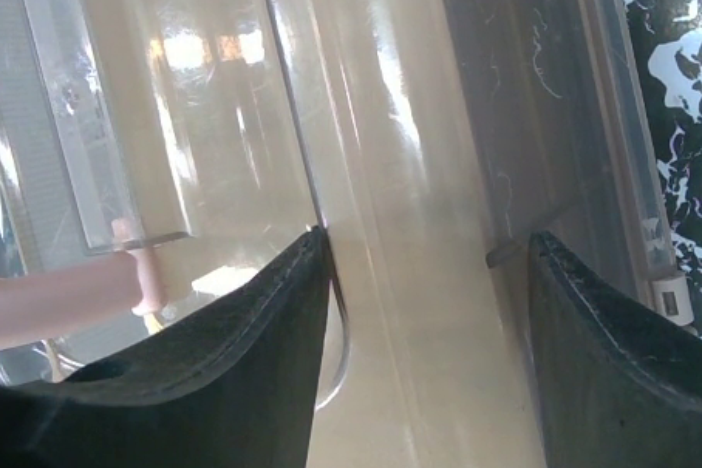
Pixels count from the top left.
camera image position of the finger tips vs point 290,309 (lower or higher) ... higher
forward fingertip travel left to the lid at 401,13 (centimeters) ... 2.9
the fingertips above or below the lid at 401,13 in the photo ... below
